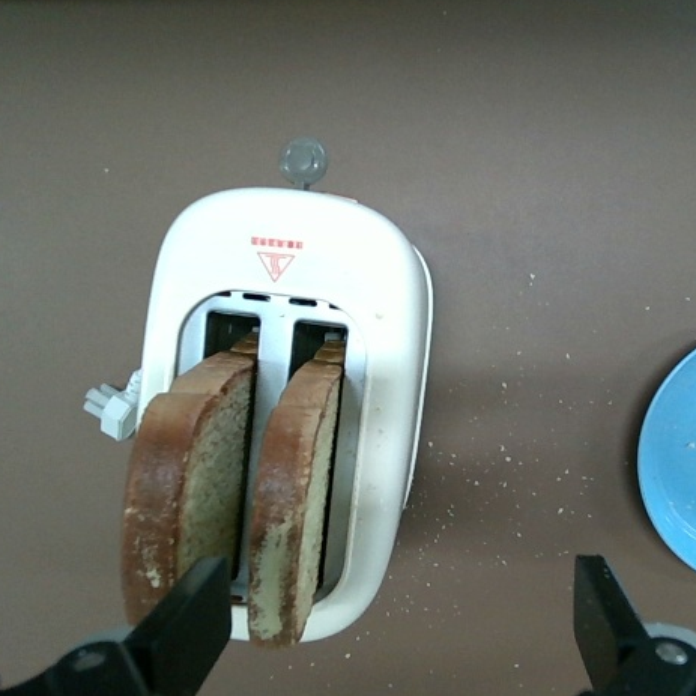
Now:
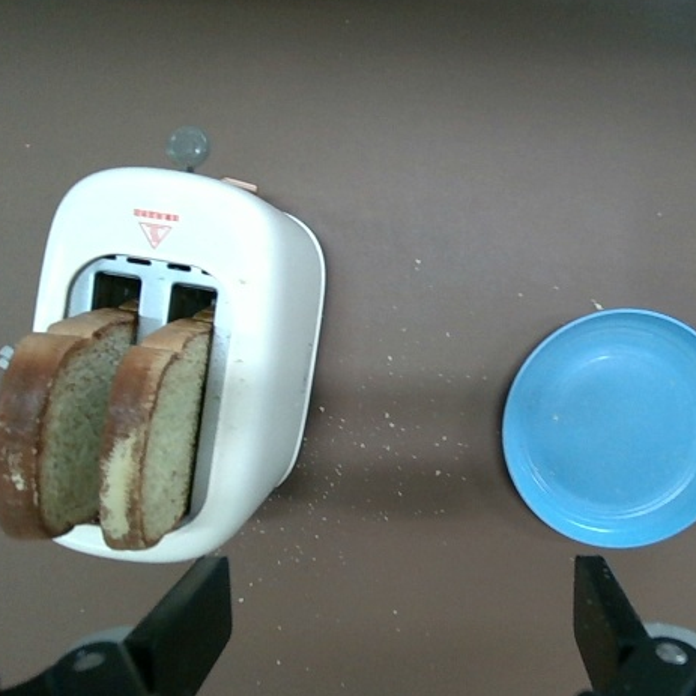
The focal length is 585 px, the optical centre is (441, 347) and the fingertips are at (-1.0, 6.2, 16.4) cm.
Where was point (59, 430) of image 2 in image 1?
[192, 510]
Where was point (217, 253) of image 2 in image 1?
[348, 284]
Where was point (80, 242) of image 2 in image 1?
[191, 278]
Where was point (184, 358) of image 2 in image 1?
[326, 414]
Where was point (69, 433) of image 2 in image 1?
[201, 510]
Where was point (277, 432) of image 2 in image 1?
[405, 482]
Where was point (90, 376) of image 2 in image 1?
[218, 439]
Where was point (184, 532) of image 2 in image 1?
[320, 610]
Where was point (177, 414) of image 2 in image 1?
[318, 478]
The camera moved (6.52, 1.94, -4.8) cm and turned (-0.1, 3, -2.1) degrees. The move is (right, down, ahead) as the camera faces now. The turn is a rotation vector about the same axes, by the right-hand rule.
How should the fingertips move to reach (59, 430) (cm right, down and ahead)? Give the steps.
Same point in image 1: (192, 510)
Lens distortion: small
With the camera's turn undone = (192, 510) rotated by (0.1, -3, 2.1) degrees = (149, 503)
Disparity in x = 149 - 59 = 90 px
Pixels from centre = 149 - 441 = -292 px
Depth = (focal length * move right - pixels from centre * move ahead) / disparity = (585 * 6.52 - (-292) * (-4.8)) / 90 = (3814.2 - 1401.6) / 90 = 2412.6 / 90 = 26.8 cm
Right of the camera ≈ -17.7 cm
Down from the camera ≈ 3.8 cm
From the fingertips = (right, down, depth) - fingertips = (-17.7, 3.8, 26.8) - (-1.0, 6.2, 16.4) = (-16.7, -2.4, 10.4) cm
Between the fingers? no
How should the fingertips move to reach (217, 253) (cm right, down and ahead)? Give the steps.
Same point in image 1: (348, 284)
Lens distortion: small
With the camera's turn undone = (348, 284) rotated by (0.1, -3, 2.1) degrees = (319, 278)
Disparity in x = 319 - 217 = 102 px
Pixels from centre = 319 - 441 = -122 px
Depth = (focal length * move right - pixels from centre * move ahead) / disparity = (585 * 6.52 - (-122) * (-4.8)) / 102 = (3814.2 - 585.6) / 102 = 3228.6 / 102 = 31.7 cm
Right of the camera = (x - centre x) * depth / focal length = (217 - 441) * 31.7 / 585 = -12.1 cm
Down from the camera = (y - centre y) * depth / focal length = (253 - 347) * 31.7 / 585 = -5.1 cm
From the fingertips = (right, down, depth) - fingertips = (-12.1, -5.1, 31.7) - (-1.0, 6.2, 16.4) = (-11.1, -11.3, 15.3) cm
Between the fingers? no
